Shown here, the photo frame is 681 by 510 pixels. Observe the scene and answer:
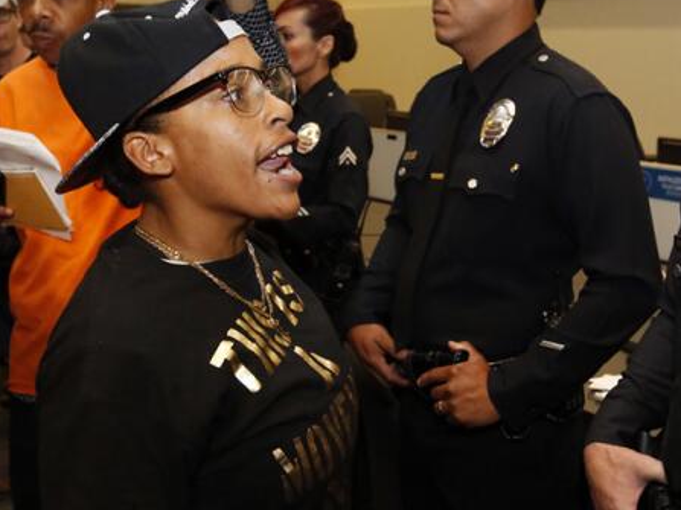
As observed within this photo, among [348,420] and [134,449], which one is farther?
[348,420]

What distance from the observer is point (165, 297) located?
3.45 ft

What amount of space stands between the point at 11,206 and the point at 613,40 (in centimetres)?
430

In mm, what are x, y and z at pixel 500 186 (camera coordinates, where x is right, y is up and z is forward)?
(344, 147, 1686)

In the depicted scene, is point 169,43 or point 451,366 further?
point 451,366

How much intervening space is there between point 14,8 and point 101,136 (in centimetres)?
242

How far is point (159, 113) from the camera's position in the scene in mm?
1118

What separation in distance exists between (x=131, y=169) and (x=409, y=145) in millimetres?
997

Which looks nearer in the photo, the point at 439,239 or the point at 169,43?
the point at 169,43

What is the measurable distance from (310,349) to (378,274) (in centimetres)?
83

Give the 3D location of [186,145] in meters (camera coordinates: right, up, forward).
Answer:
(-0.21, 0.15, 1.12)

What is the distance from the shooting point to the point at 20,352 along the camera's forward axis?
1814 mm

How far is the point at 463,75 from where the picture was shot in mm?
1911

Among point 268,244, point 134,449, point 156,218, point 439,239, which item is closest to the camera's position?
point 134,449

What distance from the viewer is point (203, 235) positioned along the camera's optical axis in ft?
3.78

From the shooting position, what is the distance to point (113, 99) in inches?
42.7

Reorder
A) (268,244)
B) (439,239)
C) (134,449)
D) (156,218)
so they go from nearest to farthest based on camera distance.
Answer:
(134,449) < (156,218) < (268,244) < (439,239)

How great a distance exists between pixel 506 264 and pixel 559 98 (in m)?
0.37

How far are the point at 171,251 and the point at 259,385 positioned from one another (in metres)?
0.24

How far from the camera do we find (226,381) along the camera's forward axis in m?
1.02

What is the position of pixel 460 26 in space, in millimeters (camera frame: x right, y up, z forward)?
(279, 528, 1821)

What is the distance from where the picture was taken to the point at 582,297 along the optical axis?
1.60 metres

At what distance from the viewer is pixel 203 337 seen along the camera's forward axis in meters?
1.04
